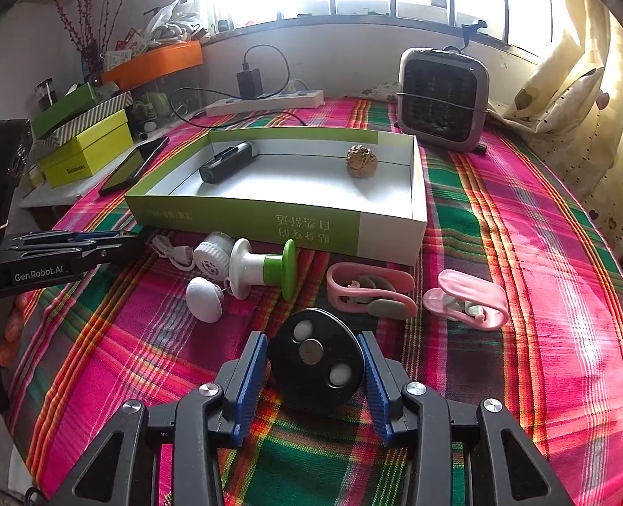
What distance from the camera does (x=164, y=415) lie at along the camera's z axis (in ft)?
0.20

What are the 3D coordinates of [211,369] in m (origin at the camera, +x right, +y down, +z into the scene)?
(-0.051, 0.058, 0.119)

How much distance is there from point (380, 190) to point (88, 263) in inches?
9.01

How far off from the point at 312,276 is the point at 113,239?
14.7cm

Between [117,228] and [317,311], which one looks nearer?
[317,311]

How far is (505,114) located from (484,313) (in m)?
0.51

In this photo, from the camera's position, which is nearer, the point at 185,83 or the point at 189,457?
the point at 189,457

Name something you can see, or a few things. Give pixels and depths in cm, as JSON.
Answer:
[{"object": "white-and-green spool-shaped gadget", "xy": [264, 270], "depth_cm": 13.6}]

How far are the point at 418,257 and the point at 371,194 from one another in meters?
0.08

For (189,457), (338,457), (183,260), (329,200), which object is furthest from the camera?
(329,200)

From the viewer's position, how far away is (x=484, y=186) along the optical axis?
9.14 inches

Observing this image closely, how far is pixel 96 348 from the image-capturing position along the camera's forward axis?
0.411ft

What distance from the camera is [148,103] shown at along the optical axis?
1.661 feet

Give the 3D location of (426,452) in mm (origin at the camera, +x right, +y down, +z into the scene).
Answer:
(29, 49, 47)

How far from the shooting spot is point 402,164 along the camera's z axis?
254mm

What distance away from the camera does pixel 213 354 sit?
125mm

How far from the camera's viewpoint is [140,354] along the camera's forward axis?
0.408 ft

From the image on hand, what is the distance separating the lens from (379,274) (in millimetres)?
139
